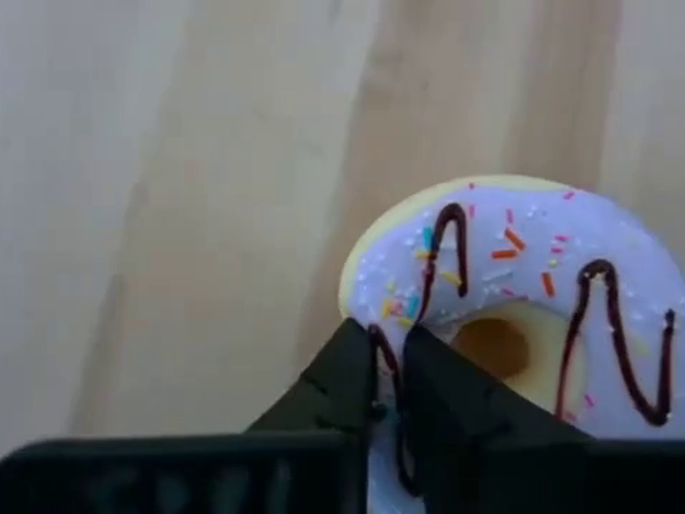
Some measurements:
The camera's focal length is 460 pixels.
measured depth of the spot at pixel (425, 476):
7.8 centimeters.
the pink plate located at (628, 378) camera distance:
Pink plate not found.
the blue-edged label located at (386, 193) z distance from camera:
Blue-edged label not visible.
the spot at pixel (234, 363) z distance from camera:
11.2 centimeters.
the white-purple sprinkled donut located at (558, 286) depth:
10.1 centimeters.
